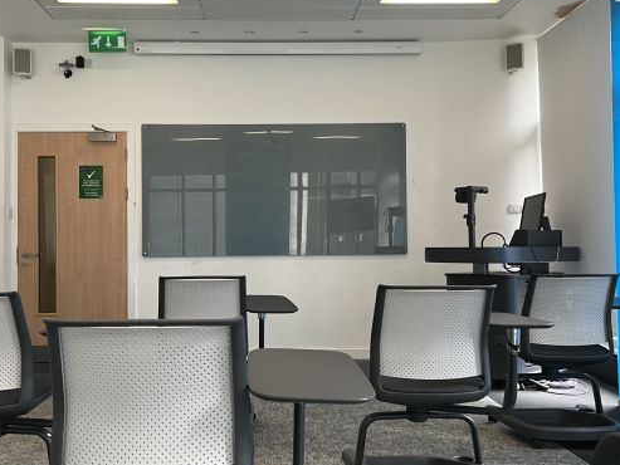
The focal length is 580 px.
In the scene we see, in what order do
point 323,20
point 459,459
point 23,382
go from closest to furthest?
point 23,382 → point 459,459 → point 323,20

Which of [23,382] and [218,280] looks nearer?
[23,382]

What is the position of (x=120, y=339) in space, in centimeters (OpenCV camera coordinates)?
(-45, 26, 137)

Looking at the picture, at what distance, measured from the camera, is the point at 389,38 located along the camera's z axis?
18.9ft

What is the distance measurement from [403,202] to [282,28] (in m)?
2.05

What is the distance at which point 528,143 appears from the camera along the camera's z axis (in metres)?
5.91

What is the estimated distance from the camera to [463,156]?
19.4 ft

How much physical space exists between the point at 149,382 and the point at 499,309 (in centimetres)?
346

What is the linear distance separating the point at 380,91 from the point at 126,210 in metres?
2.80

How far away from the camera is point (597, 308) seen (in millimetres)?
3218

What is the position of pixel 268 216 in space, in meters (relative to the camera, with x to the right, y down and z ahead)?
(-0.41, -0.16, 5.75)

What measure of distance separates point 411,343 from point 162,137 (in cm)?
404

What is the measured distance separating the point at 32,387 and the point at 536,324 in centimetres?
194

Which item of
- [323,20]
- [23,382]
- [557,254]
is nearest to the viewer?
[23,382]

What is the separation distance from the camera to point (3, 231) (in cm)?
541

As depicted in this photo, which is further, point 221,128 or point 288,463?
point 221,128

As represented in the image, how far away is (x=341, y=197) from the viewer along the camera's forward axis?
5.82 meters

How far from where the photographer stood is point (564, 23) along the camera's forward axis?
5332 mm

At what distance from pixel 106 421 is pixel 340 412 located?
264 cm

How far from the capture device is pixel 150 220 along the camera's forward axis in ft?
18.6

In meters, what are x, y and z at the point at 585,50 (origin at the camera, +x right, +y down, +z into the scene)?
(2.29, -1.52, 4.95)

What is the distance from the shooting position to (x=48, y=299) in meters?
5.60

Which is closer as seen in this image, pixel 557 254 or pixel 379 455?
pixel 379 455
